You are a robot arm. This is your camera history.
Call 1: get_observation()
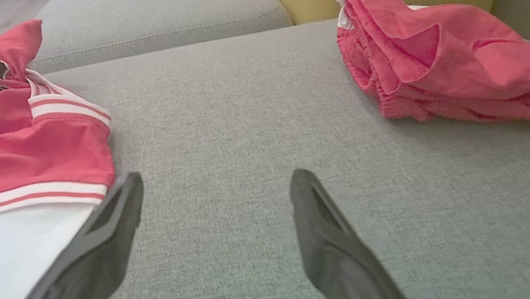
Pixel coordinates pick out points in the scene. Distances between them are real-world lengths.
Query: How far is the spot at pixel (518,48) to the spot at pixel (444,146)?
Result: 95 millimeters
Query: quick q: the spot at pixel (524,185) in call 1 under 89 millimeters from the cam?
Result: no
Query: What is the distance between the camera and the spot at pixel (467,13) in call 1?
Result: 312 millimeters
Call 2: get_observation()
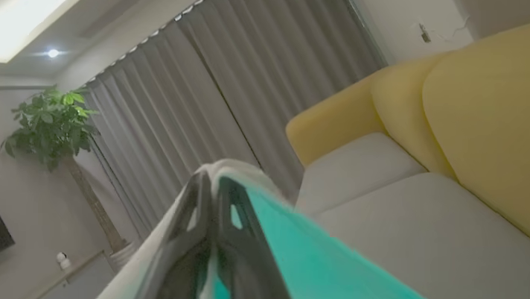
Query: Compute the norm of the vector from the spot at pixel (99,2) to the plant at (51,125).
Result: 1183 millimeters
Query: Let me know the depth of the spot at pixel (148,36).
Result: 3595 millimeters
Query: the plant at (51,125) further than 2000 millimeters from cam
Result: yes
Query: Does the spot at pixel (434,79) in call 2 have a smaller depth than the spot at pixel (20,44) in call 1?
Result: no
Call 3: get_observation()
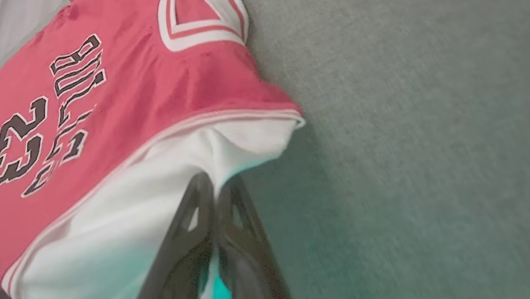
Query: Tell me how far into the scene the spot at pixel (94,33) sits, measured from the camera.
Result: 305 millimeters
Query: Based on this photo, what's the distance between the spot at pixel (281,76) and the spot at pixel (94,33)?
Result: 198 millimeters
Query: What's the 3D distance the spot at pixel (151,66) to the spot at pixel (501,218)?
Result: 200 millimeters
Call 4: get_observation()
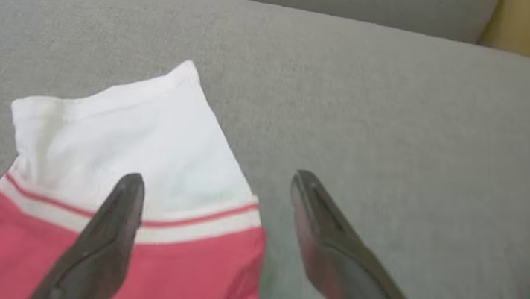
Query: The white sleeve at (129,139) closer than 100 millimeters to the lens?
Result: no
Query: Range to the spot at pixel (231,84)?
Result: 257 millimeters
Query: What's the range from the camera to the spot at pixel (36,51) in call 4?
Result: 251 millimeters
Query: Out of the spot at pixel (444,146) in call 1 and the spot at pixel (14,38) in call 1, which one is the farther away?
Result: the spot at pixel (14,38) in call 1
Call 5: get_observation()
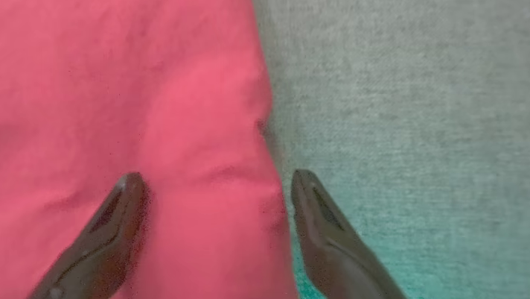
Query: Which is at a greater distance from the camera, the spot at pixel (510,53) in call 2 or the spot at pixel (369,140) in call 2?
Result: the spot at pixel (369,140) in call 2
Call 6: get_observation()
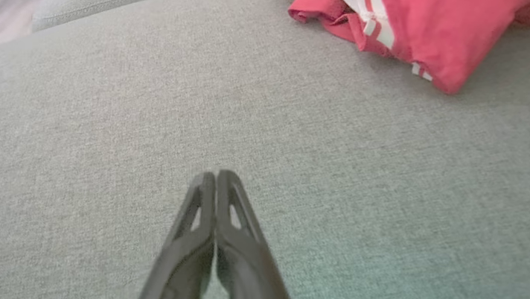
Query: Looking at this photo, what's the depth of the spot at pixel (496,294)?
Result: 142 millimeters
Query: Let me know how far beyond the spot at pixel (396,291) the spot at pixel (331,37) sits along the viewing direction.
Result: 115 millimeters
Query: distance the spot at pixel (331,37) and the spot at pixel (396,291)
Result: 173 millimeters
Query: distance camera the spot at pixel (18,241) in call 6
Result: 168 millimeters
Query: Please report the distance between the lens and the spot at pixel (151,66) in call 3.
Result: 233 millimeters
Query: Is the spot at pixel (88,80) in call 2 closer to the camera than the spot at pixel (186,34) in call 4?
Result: no
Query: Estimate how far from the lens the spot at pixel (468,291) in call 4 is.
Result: 214 millimeters
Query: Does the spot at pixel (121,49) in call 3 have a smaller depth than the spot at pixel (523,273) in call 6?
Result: no
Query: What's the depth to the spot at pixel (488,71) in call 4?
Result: 300 millimeters
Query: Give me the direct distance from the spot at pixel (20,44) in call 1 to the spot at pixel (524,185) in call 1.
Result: 388 millimeters
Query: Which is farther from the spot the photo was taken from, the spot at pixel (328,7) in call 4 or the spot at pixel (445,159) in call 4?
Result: the spot at pixel (328,7) in call 4
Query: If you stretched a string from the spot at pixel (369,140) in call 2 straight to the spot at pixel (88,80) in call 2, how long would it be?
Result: 2953 millimeters
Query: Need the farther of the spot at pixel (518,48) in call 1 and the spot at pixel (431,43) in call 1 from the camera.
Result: the spot at pixel (518,48) in call 1
